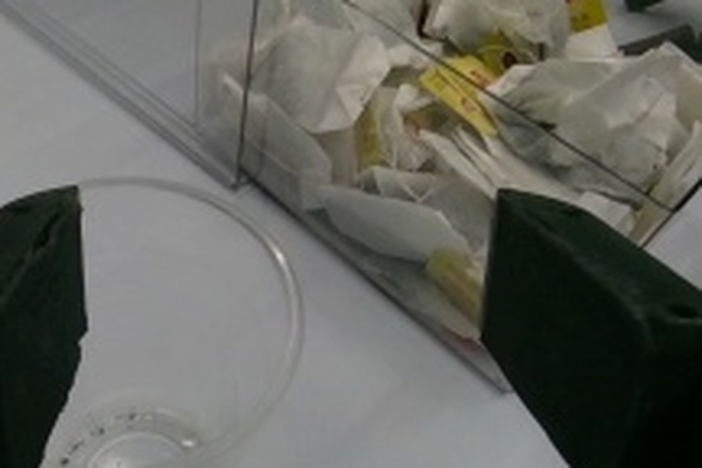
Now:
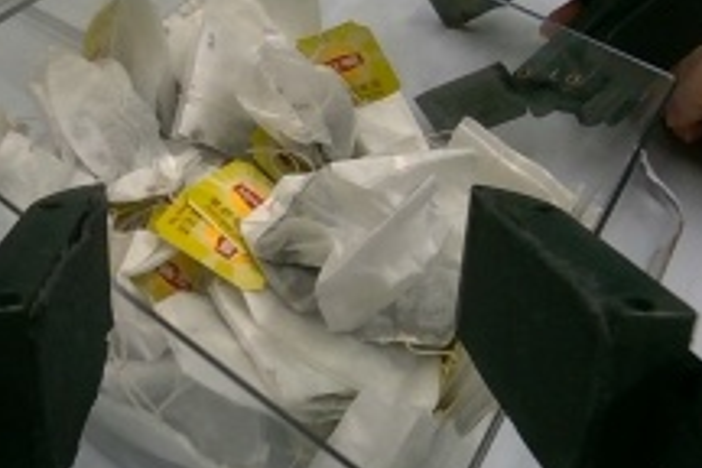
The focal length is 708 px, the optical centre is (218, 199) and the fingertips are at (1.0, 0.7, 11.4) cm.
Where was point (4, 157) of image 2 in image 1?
[298, 28]
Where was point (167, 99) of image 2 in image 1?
[417, 7]
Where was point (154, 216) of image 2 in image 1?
[414, 76]
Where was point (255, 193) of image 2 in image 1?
[485, 78]
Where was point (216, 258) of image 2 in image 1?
[462, 109]
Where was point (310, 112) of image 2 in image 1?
[540, 19]
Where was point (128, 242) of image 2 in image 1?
[395, 90]
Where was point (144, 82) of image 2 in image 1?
out of view
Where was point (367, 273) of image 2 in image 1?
[595, 110]
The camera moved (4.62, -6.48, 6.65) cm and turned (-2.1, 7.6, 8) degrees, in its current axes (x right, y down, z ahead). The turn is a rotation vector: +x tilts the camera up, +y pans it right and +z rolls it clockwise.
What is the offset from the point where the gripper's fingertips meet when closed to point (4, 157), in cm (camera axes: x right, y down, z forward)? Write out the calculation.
Match in image 1: (298, 28)
Lens distortion: small
Corrected for the turn = (298, 28) rotated by (2.1, -7.6, -8) degrees = (178, -2)
Shift in x = 178 − 4 = 174 px
Pixels from centre = 178 − 218 = -40 px
Depth = (focal length × move right − pixels from centre × move ahead) ÷ shift = (708 × 4.62 − (-40) × 6.65) ÷ 174 = (3270.96 − (-266)) ÷ 174 = 3536.96 ÷ 174 = 20.3 cm
Right of the camera = (x − centre x) × depth ÷ focal length = (4 − 218) × 20.3 ÷ 708 = -6.1 cm
Down from the camera = (y − centre y) × depth ÷ focal length = (157 − 199) × 20.3 ÷ 708 = -1.2 cm
From the fingertips = (right, down, depth) − fingertips = (-6.1, -1.2, 20.3) − (1.0, 0.7, 11.4) = (-7.1, -1.9, 8.9) cm
Would the fingertips close on that exact spot? no
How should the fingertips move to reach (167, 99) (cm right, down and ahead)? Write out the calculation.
Match in image 1: (417, 7)
Lens distortion: small
Corrected for the turn = (417, 7) rotated by (2.1, -7.6, -8) degrees = (291, -35)
Shift in y = -35 − 99 = -134 px
Pixels from centre = -35 − 199 = -234 px
Depth = (focal length × move down − pixels from centre × move ahead) ÷ shift = (708 × (-6.48) − (-234) × 6.65) ÷ (-134) = (-4587.84 − (-1556.1)) ÷ (-134) = -3031.74 ÷ (-134) = 22.6 cm
Right of the camera = (x − centre x) × depth ÷ focal length = (167 − 218) × 22.6 ÷ 708 = -1.6 cm
Down from the camera = (y − centre y) × depth ÷ focal length = (99 − 199) × 22.6 ÷ 708 = -3.2 cm
From the fingertips = (right, down, depth) − fingertips = (-1.6, -3.2, 22.6) − (1.0, 0.7, 11.4) = (-2.6, -3.9, 11.2) cm
Would the fingertips close on that exact spot? no
